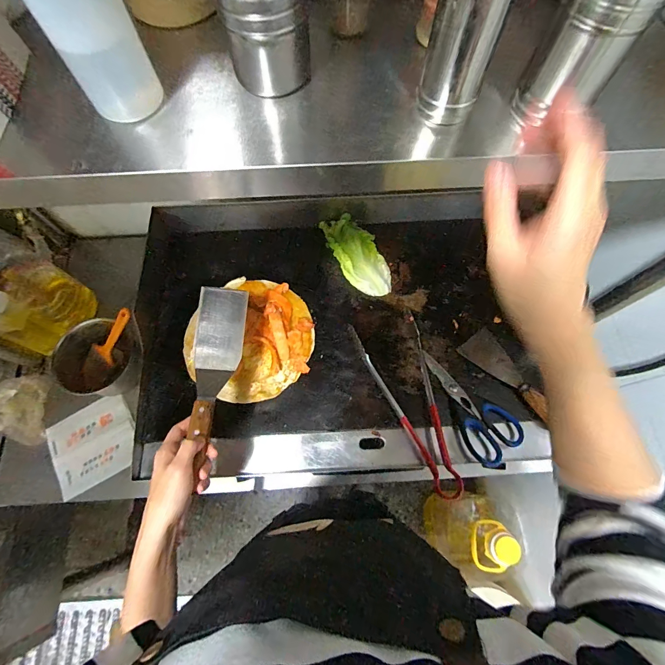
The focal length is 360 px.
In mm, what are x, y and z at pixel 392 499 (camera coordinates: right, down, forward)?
(231, 639, 1364)

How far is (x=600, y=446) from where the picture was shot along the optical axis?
29.0 cm

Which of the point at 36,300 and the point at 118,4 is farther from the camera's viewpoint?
the point at 36,300

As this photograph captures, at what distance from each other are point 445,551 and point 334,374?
3.226 feet

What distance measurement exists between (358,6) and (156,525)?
1.787 feet

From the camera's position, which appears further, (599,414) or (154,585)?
(154,585)

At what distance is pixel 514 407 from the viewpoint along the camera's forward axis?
0.568 meters

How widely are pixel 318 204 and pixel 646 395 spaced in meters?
0.674

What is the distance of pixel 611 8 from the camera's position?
23.7cm

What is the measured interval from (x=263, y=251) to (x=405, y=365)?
33.6 cm

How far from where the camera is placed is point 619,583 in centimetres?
24.3

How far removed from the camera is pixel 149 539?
36.4cm

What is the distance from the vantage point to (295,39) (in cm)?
28.9

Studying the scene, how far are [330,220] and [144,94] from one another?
40.5 centimetres

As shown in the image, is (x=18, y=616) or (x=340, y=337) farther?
(x=18, y=616)

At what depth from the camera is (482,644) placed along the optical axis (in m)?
0.217

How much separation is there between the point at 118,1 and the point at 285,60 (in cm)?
12.4

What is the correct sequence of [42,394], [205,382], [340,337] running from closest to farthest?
1. [205,382]
2. [340,337]
3. [42,394]

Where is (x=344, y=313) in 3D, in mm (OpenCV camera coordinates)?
(22, -34, 641)

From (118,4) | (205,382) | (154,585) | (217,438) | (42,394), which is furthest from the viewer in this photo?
(42,394)

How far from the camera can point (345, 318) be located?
63.8 centimetres

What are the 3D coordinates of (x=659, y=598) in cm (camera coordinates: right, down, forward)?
(21.4, 17.4, 23.3)

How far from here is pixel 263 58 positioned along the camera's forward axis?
0.984 feet
